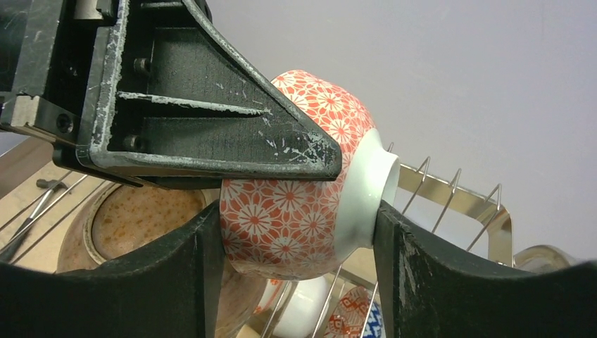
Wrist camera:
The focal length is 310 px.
### Roughly how far is the surface at (370, 227) from the surface at (467, 170) in the actual scene?
[1] 71 cm [2] 46 cm
2

### Is distance camera to the surface at (479, 200) smaller than 40 cm?
[1] No [2] Yes
2

### Estimate how far from the lens the surface at (1, 227) is.
[1] 55 cm [2] 111 cm
1

### How far into the scene is the surface at (467, 170), counting from the camera?
[1] 220 cm [2] 107 cm [3] 52 cm
3

